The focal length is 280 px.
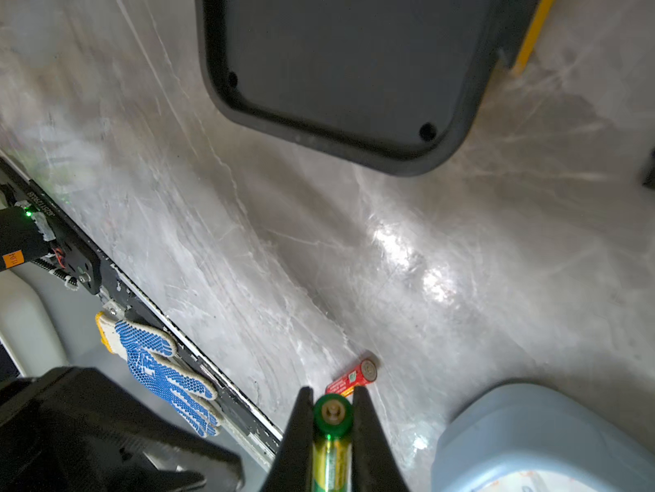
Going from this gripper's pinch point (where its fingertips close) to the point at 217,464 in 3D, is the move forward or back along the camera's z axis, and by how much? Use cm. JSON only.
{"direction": "forward", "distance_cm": 1.8}

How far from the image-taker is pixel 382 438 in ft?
0.235

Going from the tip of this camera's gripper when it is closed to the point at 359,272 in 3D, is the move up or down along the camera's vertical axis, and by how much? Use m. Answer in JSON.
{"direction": "up", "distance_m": 0.036}

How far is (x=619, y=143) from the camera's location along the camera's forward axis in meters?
0.089

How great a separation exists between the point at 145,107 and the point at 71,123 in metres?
0.116

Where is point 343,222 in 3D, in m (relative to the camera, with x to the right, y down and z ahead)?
(0.009, -0.012, 0.152)

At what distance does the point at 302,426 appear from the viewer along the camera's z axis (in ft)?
0.245

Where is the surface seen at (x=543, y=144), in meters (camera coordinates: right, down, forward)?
(0.078, -0.034, 0.098)

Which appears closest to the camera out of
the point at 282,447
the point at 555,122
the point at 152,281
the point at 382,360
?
the point at 282,447

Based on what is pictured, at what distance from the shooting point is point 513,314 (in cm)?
12.7

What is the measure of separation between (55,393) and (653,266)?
0.744 feet

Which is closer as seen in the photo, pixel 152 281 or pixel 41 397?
pixel 41 397

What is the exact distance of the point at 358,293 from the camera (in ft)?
0.545

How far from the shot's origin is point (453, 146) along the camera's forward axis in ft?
0.249

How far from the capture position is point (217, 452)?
115 mm

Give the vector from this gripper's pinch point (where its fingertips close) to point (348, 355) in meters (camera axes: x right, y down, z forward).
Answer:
(0.013, 0.021, 0.097)

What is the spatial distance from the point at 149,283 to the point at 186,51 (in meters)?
0.227

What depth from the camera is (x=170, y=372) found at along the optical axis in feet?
1.119

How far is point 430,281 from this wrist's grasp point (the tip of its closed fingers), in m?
0.076

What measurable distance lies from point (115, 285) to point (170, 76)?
0.282 m

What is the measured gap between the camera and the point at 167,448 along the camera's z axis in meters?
0.112

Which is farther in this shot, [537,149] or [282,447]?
[537,149]

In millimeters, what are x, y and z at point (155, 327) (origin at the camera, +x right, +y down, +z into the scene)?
(-208, 92, 337)

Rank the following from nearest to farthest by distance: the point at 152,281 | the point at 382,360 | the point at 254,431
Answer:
the point at 382,360 < the point at 152,281 < the point at 254,431

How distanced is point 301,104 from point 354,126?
2.1 cm

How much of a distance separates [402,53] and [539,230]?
0.276 feet

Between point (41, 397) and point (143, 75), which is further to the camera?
point (143, 75)
